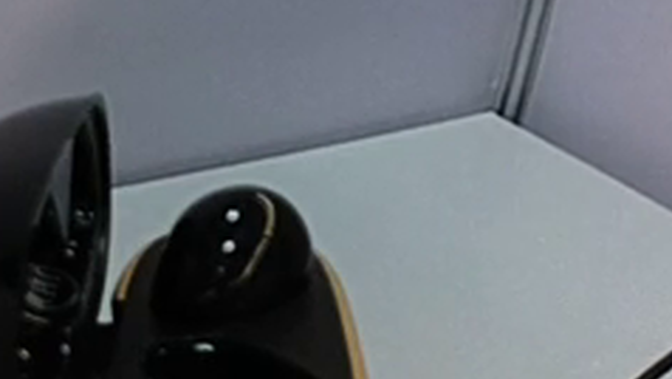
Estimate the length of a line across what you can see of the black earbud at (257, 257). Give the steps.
Real size ~ 1.3 cm
Edges: (162, 257), (312, 257)
Apparent size = 312 - 162 = 150 px
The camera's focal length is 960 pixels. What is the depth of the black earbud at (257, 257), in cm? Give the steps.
Distance from the camera = focal length * real size / apparent size = 960 * 1.3 / 150 = 8.3 cm
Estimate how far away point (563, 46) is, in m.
1.042
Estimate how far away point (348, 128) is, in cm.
94.9
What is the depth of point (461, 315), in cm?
67.3
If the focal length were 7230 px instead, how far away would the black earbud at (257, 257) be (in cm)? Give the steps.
Distance from the camera = focal length * real size / apparent size = 7230 * 1.3 / 150 = 62.7 cm
